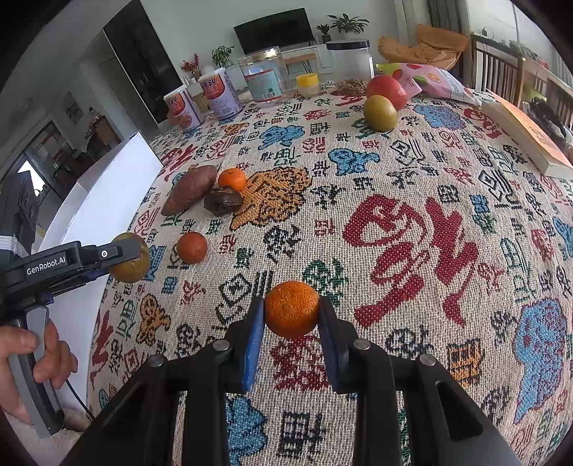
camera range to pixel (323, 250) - 18.0 cm
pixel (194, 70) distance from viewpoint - 205.4 cm
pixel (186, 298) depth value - 19.1 cm
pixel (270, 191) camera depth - 23.7 cm
